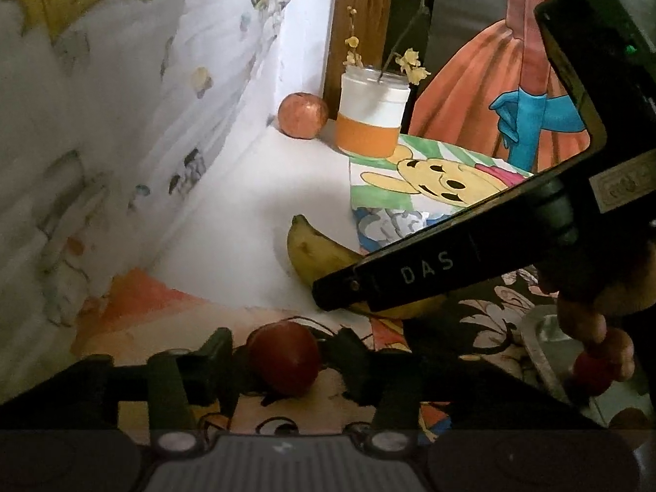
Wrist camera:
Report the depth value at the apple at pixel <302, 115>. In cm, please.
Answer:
42.6 centimetres
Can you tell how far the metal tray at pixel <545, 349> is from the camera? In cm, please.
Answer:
18.2 centimetres
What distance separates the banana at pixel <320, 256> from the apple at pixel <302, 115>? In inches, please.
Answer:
10.9 inches
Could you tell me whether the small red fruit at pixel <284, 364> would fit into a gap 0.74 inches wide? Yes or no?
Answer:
no
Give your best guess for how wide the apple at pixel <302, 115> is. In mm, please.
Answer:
63 millimetres
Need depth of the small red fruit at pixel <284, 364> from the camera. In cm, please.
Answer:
14.5 centimetres
